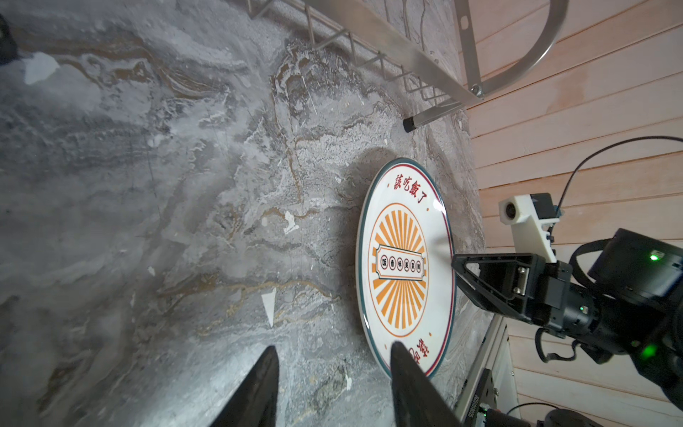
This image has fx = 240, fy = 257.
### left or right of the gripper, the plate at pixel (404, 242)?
Right

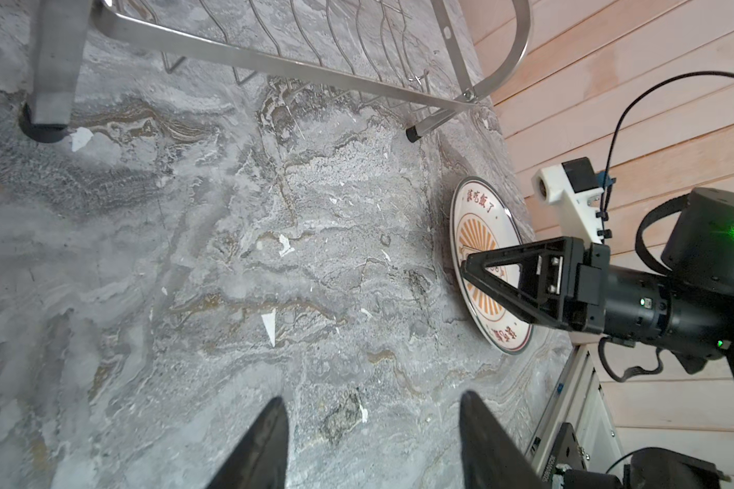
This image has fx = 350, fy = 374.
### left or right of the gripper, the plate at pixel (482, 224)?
Right

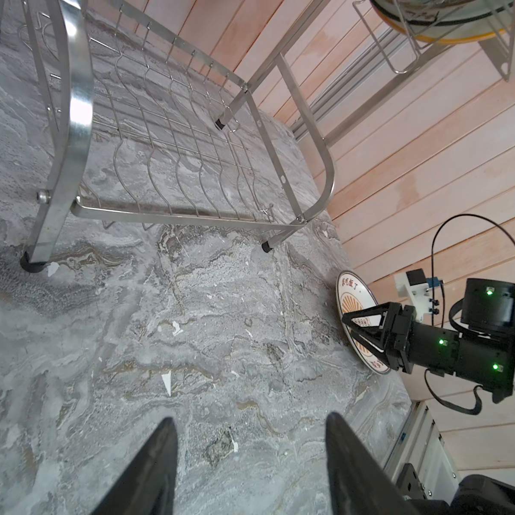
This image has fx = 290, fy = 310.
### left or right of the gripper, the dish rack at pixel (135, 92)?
Left

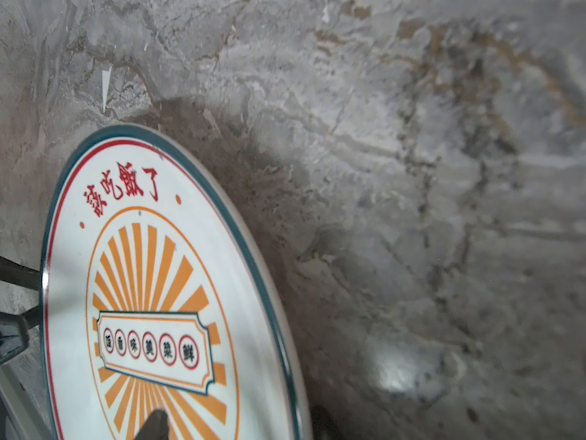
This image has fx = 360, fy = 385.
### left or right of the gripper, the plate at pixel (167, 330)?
Left

